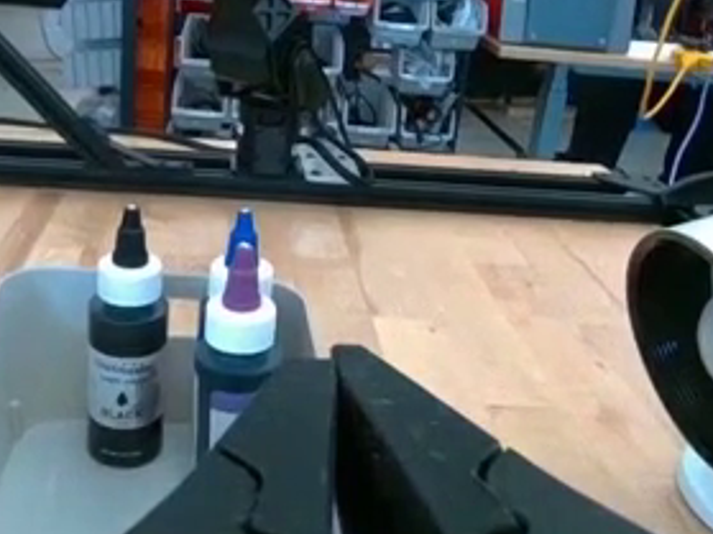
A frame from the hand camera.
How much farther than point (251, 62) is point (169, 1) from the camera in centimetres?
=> 167.0 centimeters
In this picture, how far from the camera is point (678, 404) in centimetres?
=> 39.3 centimeters
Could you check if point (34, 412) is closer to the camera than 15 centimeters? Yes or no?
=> no
